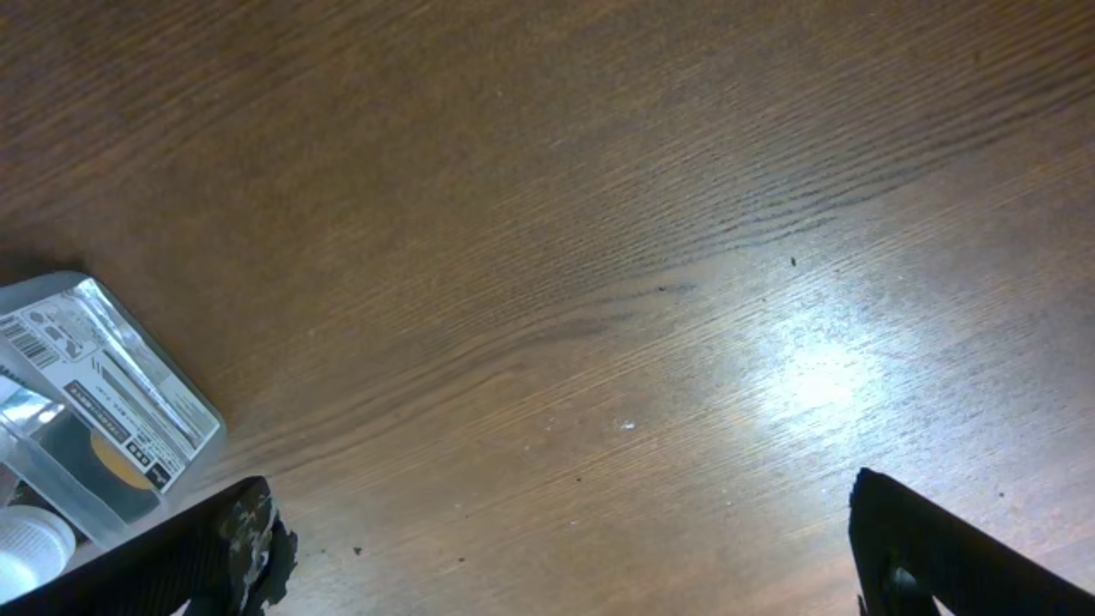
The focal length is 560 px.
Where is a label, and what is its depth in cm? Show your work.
Location: (65, 332)
Opposite edges: (40, 302), (193, 455)
Size in pixels = √((193 − 40)² + (455 − 302)²) = 216 px
Actual size ≈ 8.9 cm
Depth = focal length × actual size ÷ size in pixels = 560 × 8.9 ÷ 216 = 23.1 cm
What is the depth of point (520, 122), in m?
0.25
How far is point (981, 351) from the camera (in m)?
0.31
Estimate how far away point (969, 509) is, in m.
0.35
